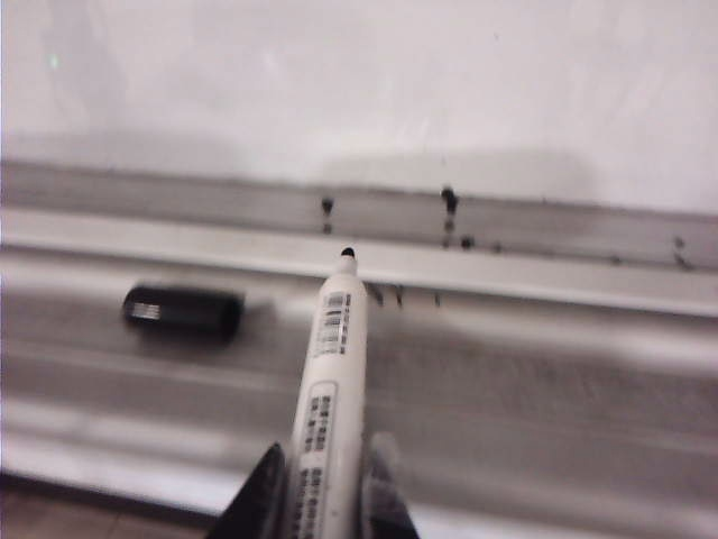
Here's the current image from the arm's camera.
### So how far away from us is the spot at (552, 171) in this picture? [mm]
Depth: 142 mm.

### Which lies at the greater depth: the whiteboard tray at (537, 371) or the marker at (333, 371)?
Looks like the whiteboard tray.

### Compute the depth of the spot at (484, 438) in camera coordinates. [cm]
Roughly 13.1 cm.

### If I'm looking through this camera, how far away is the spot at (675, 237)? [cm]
14.3 cm from the camera.

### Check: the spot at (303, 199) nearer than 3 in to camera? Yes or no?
no

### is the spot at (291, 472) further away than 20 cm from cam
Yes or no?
no

